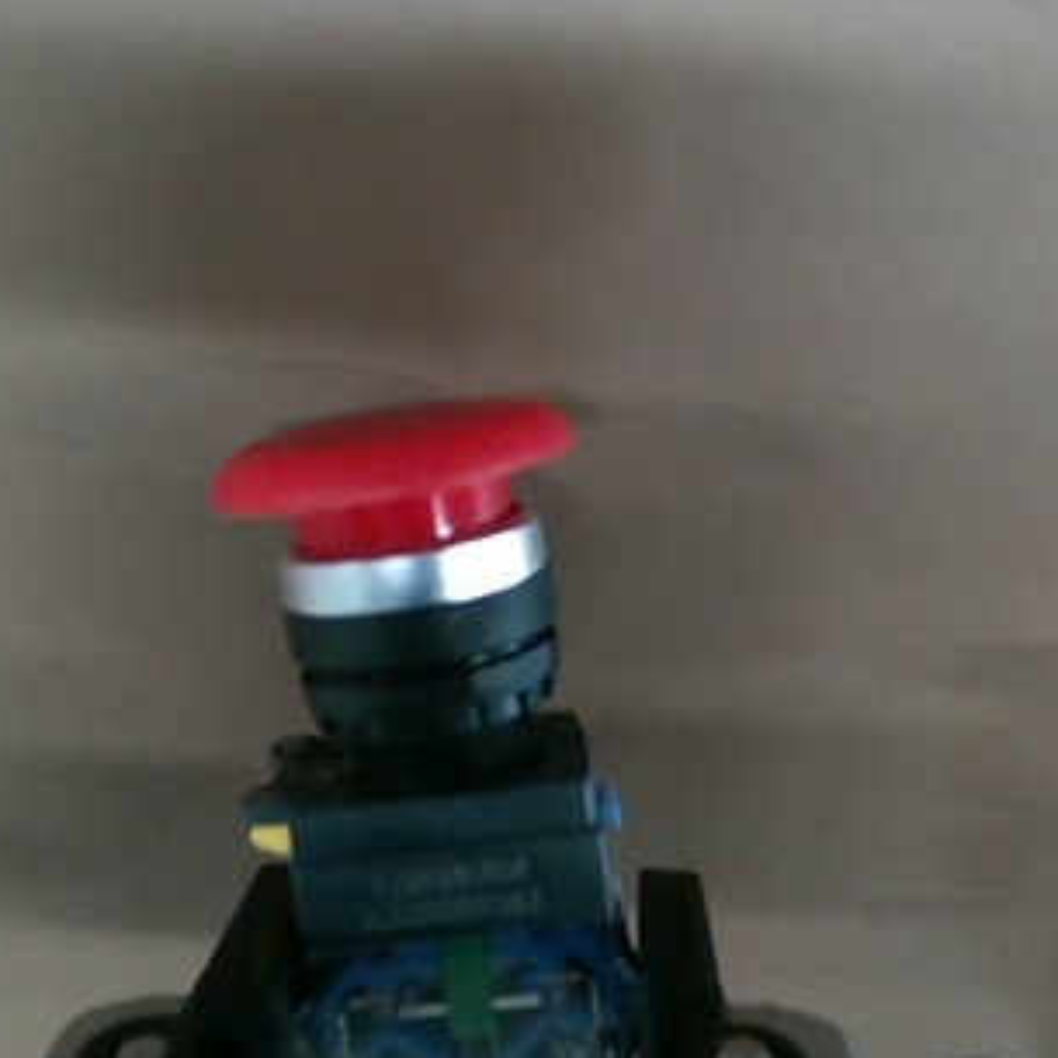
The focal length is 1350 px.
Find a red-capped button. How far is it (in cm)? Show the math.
Location: (400, 476)
Edge pixels: (213, 503), (543, 462)
Size in pixels = √((543 − 213)² + (503 − 462)²) = 333 px
Actual size ≈ 3.5 cm
Depth = focal length × actual size ÷ size in pixels = 1350 × 3.5 ÷ 333 = 14.2 cm
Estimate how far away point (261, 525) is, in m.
0.17
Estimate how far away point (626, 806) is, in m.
0.19
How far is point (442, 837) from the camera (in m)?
0.14
